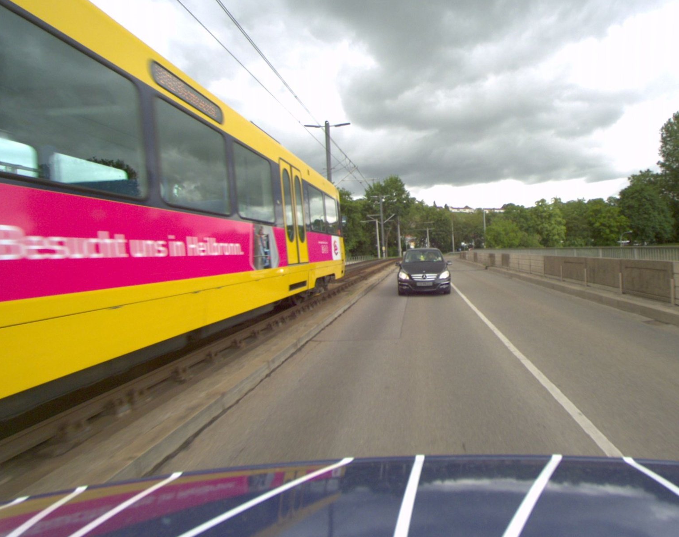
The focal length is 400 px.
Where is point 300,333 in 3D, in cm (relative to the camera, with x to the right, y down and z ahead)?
(-62, 120, 792)

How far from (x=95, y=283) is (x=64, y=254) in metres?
0.34

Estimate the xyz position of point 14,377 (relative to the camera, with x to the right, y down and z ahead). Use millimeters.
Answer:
(-1936, 660, 3003)

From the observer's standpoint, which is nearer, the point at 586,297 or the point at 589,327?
the point at 589,327

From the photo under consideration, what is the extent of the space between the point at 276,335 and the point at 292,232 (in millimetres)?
2413

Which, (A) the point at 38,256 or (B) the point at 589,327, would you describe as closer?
(A) the point at 38,256

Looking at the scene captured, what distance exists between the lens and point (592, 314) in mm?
8909

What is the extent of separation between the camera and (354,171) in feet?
83.8

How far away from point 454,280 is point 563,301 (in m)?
8.96

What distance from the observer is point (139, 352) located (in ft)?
13.5

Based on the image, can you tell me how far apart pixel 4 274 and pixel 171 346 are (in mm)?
1876

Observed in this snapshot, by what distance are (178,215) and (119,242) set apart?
2076 mm

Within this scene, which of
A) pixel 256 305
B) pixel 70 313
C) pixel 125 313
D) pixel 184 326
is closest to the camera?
pixel 70 313

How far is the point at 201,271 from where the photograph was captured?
199 inches

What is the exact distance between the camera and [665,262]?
362 inches

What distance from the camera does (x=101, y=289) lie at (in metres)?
3.66

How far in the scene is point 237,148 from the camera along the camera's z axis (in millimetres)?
6328

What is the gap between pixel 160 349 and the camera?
4431 mm

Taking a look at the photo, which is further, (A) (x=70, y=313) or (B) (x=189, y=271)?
(B) (x=189, y=271)

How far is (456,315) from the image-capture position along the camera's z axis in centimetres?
999

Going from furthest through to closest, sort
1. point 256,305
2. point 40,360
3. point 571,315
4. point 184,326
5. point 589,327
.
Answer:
point 571,315 > point 589,327 > point 256,305 > point 184,326 > point 40,360

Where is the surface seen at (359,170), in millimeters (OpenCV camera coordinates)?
(1526, -6154, 25457)

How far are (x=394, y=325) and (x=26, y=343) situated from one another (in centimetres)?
670
